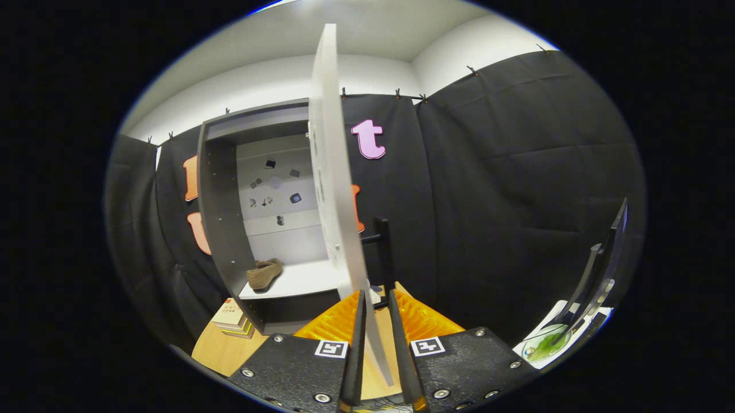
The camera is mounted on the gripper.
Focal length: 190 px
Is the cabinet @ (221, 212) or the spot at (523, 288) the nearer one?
cabinet @ (221, 212)

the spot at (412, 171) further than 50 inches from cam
No.

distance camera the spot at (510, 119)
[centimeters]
51.0

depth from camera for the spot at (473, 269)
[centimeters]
84.3

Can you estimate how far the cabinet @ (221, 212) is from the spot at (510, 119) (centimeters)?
109.8

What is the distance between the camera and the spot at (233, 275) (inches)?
15.9

